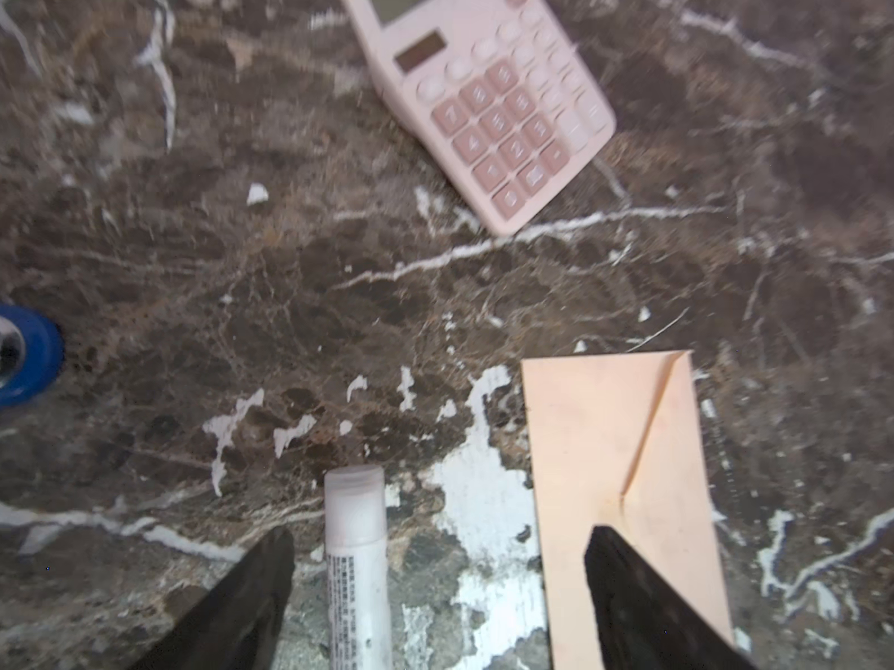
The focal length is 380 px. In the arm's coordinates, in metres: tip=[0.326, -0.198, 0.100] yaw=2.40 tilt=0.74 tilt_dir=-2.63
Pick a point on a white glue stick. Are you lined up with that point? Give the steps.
White glue stick: at (357, 565)
Where the gripper would land, going straight down: (388, 498)
Offset right in the picture ~ -0.012 m
Offset up in the picture ~ -0.022 m
Picture right, in the arm's axes = (cos(yaw), sin(yaw)) = (cos(2.40), sin(2.40)) = (-0.737, 0.675)
Picture up, in the arm's axes = (-sin(yaw), cos(yaw)) = (-0.675, -0.737)
Move = offset right * picture right + offset up * picture up = -0.012 * (-0.737, 0.675) + (-0.022) * (-0.675, -0.737) = (0.024, 0.008) m
New position = tip + move = (0.326, -0.198) + (0.024, 0.008) = (0.350, -0.190) m
Distance to move = sqrt(0.024**2 + 0.008**2) = 0.025 m
Lined up (within 0.02 m)? 0.025 >= 0.02, so no
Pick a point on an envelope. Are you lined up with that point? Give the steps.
Envelope: at (612, 408)
Where the gripper would land, going straight down: (388, 498)
Offset right in the picture ~ 0.130 m
Offset up in the picture ~ 0.036 m
Picture right, in the arm's axes = (cos(yaw), sin(yaw)) = (cos(2.40), sin(2.40)) = (-0.737, 0.675)
Picture up, in the arm's axes = (-sin(yaw), cos(yaw)) = (-0.675, -0.737)
Move = offset right * picture right + offset up * picture up = 0.130 * (-0.737, 0.675) + 0.036 * (-0.675, -0.737) = (-0.120, 0.061) m
New position = tip + move = (0.326, -0.198) + (-0.120, 0.061) = (0.206, -0.137) m
Distance to move = sqrt((-0.120)**2 + 0.061**2) = 0.135 m
Lined up (within 0.02 m)? 0.135 >= 0.02, so no
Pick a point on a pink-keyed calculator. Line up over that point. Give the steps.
Pink-keyed calculator: at (484, 81)
Where the gripper would land, going straight down: (388, 498)
Offset right in the picture ~ 0.046 m
Offset up in the picture ~ 0.200 m
Picture right, in the arm's axes = (cos(yaw), sin(yaw)) = (cos(2.40), sin(2.40)) = (-0.737, 0.675)
Picture up, in the arm's axes = (-sin(yaw), cos(yaw)) = (-0.675, -0.737)
Move = offset right * picture right + offset up * picture up = 0.046 * (-0.737, 0.675) + 0.200 * (-0.675, -0.737) = (-0.169, -0.116) m
New position = tip + move = (0.326, -0.198) + (-0.169, -0.116) = (0.157, -0.314) m
Distance to move = sqrt((-0.169)**2 + (-0.116)**2) = 0.205 m
Lined up before the move (within 0.02 m)? 0.205 >= 0.02, so no
